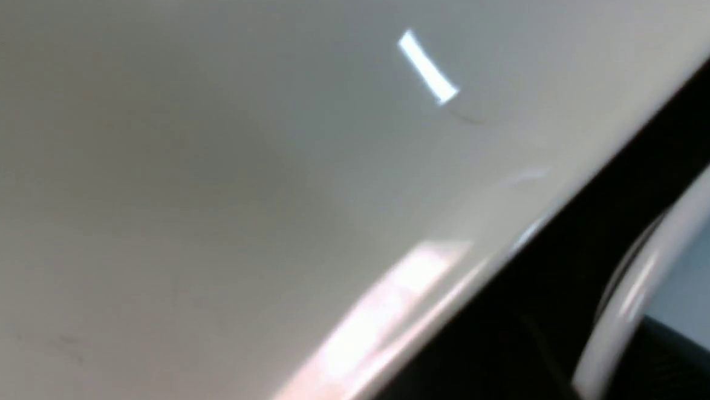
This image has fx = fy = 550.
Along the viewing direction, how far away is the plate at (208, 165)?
Depth: 11.2 centimeters.
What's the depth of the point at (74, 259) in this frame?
That's 10.7 centimeters.
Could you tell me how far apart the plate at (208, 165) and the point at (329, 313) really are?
~3.9 centimeters
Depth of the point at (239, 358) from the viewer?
It's about 10.9 centimeters away.
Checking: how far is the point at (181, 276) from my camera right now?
Approximately 11.0 centimeters.
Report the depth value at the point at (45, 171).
Approximately 10.8 centimeters.
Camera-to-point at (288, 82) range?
Somewhere near 11.2 centimeters.
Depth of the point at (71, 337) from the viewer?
Its depth is about 10.5 centimeters.
